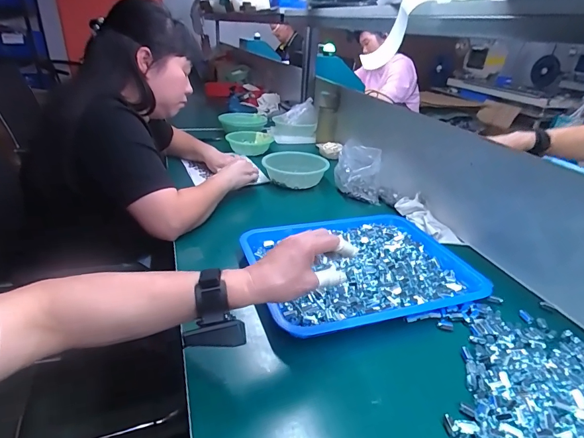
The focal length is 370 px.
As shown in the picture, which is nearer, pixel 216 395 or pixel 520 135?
pixel 216 395

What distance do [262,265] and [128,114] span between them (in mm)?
541

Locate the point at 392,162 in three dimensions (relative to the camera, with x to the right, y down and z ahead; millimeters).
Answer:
(290, -163, 1076)

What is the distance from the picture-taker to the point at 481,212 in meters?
0.788

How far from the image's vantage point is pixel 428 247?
0.769 m

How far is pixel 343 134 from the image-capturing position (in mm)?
1310

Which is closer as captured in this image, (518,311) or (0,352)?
(0,352)

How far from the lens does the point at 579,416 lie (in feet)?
1.368

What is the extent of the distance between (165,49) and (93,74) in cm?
17.7

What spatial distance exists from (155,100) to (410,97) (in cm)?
165.8

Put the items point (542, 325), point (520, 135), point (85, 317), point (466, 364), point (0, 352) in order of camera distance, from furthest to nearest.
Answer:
point (520, 135) → point (542, 325) → point (466, 364) → point (85, 317) → point (0, 352)

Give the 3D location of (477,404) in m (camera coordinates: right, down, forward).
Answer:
(0.227, 0.228, 0.455)

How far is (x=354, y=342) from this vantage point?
0.552 m

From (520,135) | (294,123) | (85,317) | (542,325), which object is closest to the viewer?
(85,317)

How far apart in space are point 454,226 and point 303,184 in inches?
15.87

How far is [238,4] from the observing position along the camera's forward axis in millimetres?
2245

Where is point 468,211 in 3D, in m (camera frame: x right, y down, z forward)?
(0.385, -0.017, 0.818)

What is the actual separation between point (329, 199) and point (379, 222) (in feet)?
0.779

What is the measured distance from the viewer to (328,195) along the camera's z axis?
3.390 feet

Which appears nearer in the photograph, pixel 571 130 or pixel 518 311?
pixel 518 311

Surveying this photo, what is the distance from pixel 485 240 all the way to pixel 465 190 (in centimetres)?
11.4

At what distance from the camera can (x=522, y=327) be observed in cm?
58.0

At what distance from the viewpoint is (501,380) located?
18.61 inches
